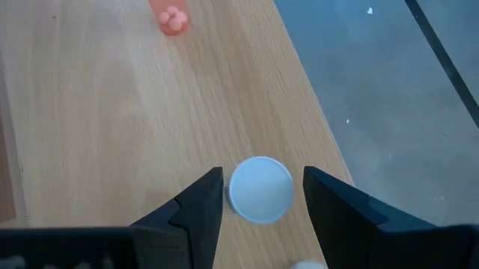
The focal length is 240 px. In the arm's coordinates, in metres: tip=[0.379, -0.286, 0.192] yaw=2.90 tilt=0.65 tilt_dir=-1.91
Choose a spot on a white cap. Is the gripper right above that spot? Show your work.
White cap: pixel (260, 190)
Where the gripper would land: (268, 175)
Gap right in the image ≈ -0.005 m
Gap up in the image ≈ -0.008 m
Image right, in the arm's axes = (cos(yaw), sin(yaw)) = (cos(2.90), sin(2.90)) = (-0.971, 0.239)
Image up, in the arm's axes = (-sin(yaw), cos(yaw)) = (-0.239, -0.971)
Move = gap right × image right + gap up × image up = -0.005 × (-0.971, 0.239) + (-0.008) × (-0.239, -0.971) = (0.007, 0.007) m
Goal = tip + move = (0.379, -0.286) + (0.007, 0.007) = (0.386, -0.279) m
Distance to move = √(0.007² + 0.007²) = 0.010 m
Lined up (within 0.02 m)? 0.010 < 0.02, so yes
